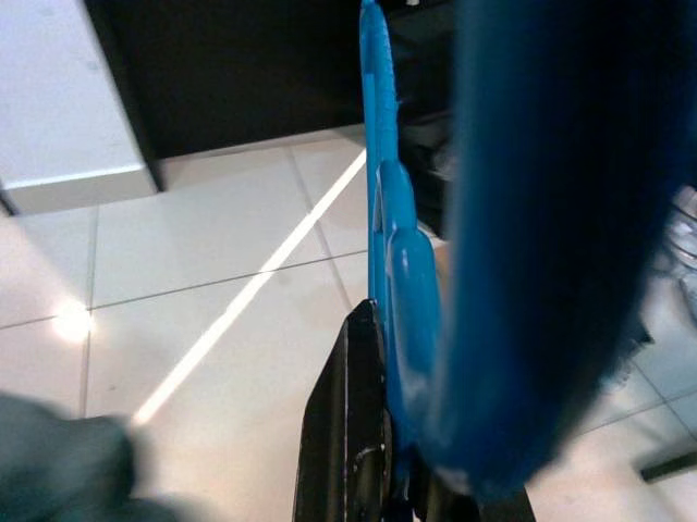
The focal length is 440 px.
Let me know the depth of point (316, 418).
It's roughly 7cm from the lens.
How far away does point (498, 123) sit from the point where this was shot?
Depth: 5cm.
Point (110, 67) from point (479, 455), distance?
Best guess: 112cm.
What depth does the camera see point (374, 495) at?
Its depth is about 6cm.
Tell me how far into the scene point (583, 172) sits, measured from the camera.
The camera is 4cm from point (583, 172).
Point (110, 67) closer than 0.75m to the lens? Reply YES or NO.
NO
